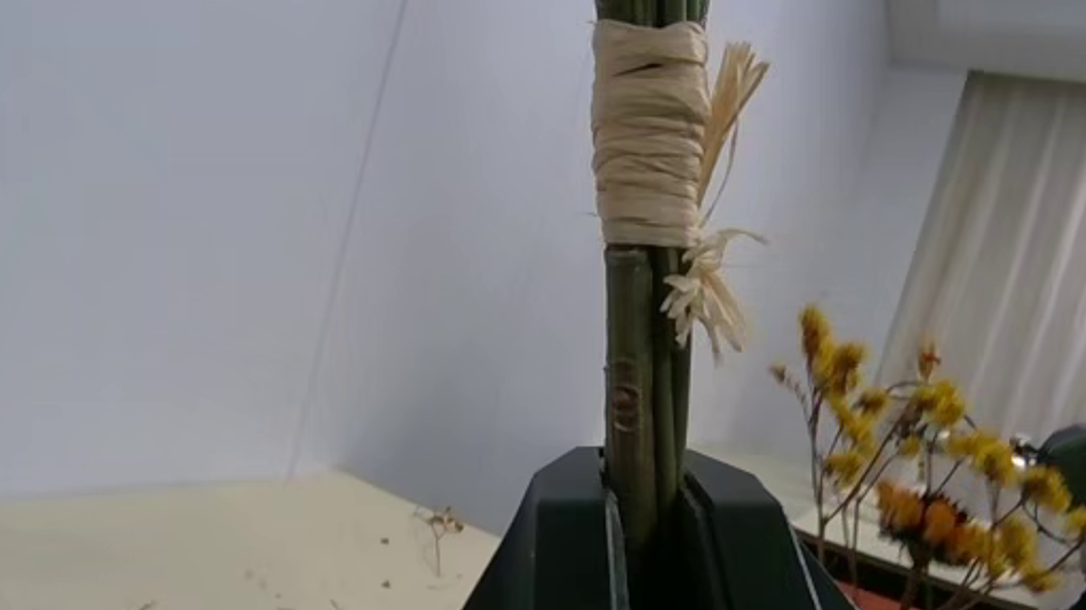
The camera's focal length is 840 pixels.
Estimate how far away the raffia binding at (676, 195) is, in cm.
8.4
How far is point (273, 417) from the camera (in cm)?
74.3
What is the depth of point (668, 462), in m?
0.082
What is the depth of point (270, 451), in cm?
75.2
